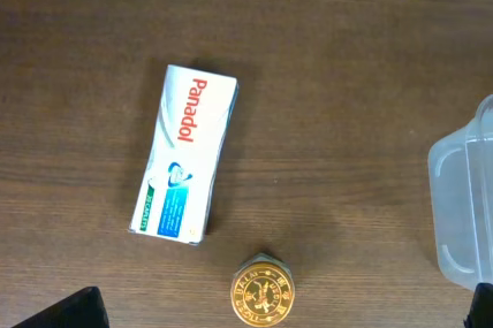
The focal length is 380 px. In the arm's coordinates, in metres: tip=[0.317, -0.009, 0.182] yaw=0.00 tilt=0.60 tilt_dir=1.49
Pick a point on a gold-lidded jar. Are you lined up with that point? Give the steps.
Gold-lidded jar: at (263, 288)
Spot straight below the gripper: (276, 254)
Gap right in the picture ≈ -0.009 m
Gap up in the picture ≈ -0.017 m
Picture right, in the arm's axes = (cos(yaw), sin(yaw)) = (cos(0.00), sin(0.00)) = (1.000, 0.000)
Picture up, in the arm's axes = (-sin(yaw), cos(yaw)) = (0.000, 1.000)
Move = gap right × picture right + gap up × picture up = -0.009 × (1.000, 0.000) + (-0.017) × (0.000, 1.000) = (-0.009, -0.017) m
New position = tip + move = (0.317, -0.009) + (-0.009, -0.017) = (0.308, -0.026) m
Distance to move = √((-0.009)² + (-0.017)²) = 0.019 m
Lined up (within 0.02 m)? 0.019 < 0.02, so yes
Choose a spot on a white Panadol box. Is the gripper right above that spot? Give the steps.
White Panadol box: at (199, 92)
Spot straight below the gripper: (276, 254)
Gap right in the picture ≈ -0.057 m
Gap up in the picture ≈ 0.115 m
Picture right, in the arm's axes = (cos(yaw), sin(yaw)) = (cos(0.00), sin(0.00)) = (1.000, 0.000)
Picture up, in the arm's axes = (-sin(yaw), cos(yaw)) = (0.000, 1.000)
Move = gap right × picture right + gap up × picture up = -0.057 × (1.000, 0.000) + 0.115 × (0.000, 1.000) = (-0.057, 0.115) m
New position = tip + move = (0.317, -0.009) + (-0.057, 0.115) = (0.260, 0.106) m
Distance to move = √((-0.057)² + 0.115²) = 0.128 m
Lined up (within 0.02 m)? 0.128 ≥ 0.02, so no
